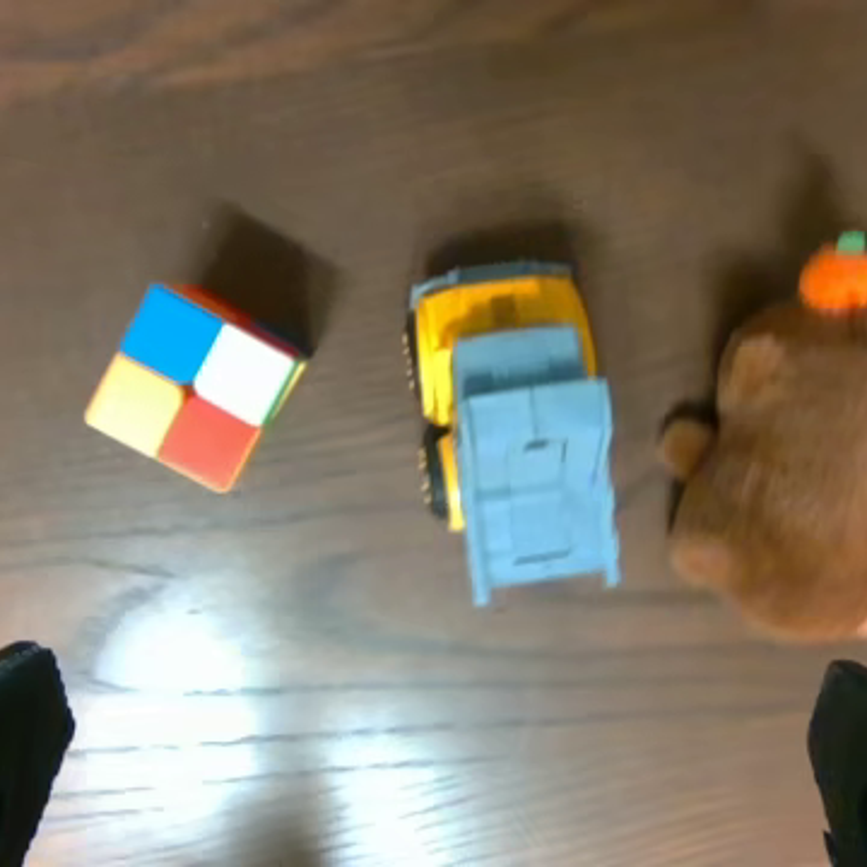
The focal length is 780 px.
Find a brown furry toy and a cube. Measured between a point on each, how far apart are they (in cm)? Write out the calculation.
Brown furry toy: at (815, 531), depth ≈ 24.3 cm
Cube: at (201, 376), depth ≈ 24.2 cm
Difference in the image plane ≈ 19.7 cm
Depth difference = 24.3 − 24.2 = 0.1 cm
Distance = √(difference in the image plane² + depth difference²) = √(19.7² + 0.1²) = 19.7 cm
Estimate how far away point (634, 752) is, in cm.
32.3
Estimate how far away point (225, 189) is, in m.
0.28
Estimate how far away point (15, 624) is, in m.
0.30
